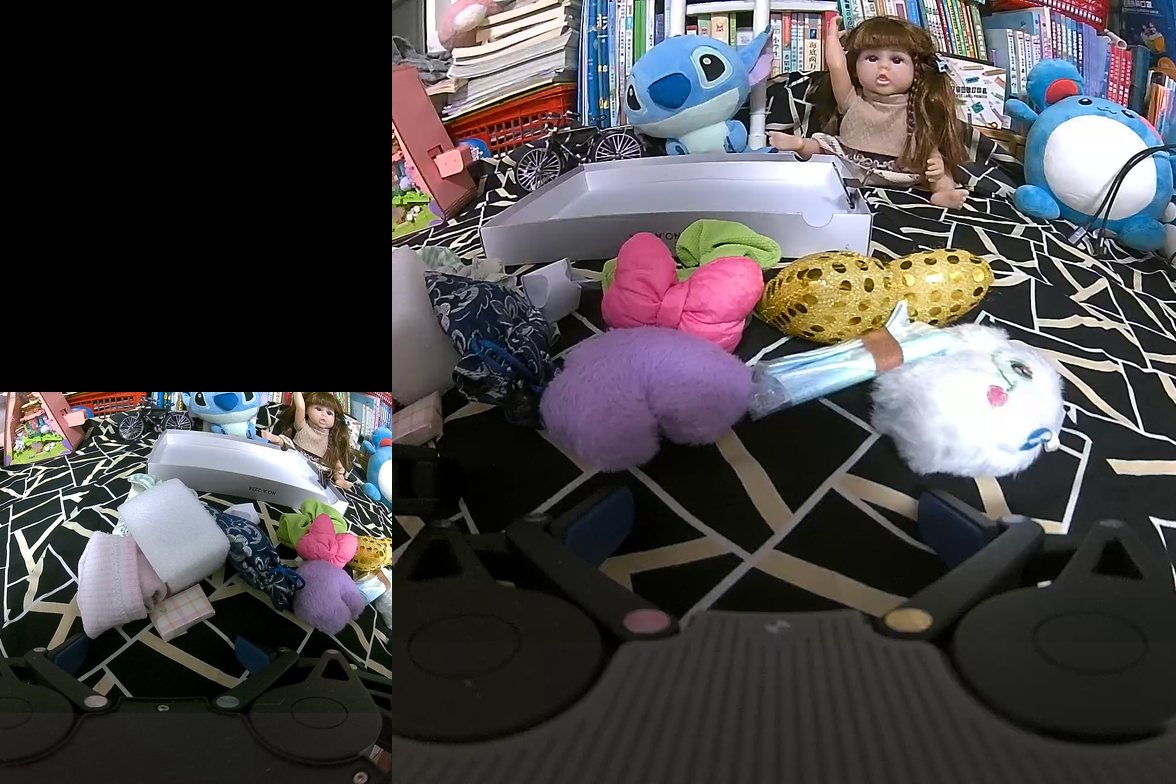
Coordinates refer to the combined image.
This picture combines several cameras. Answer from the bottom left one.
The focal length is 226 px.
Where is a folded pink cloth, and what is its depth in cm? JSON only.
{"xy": [110, 581], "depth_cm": 13.2}
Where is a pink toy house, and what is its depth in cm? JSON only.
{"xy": [40, 424], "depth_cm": 33.9}
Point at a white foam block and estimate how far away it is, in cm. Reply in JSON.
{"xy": [173, 537], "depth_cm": 12.9}
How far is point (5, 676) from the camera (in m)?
0.060
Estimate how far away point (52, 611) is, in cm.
16.0
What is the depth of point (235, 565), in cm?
15.8
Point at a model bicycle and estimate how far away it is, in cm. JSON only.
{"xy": [155, 417], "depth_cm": 41.7}
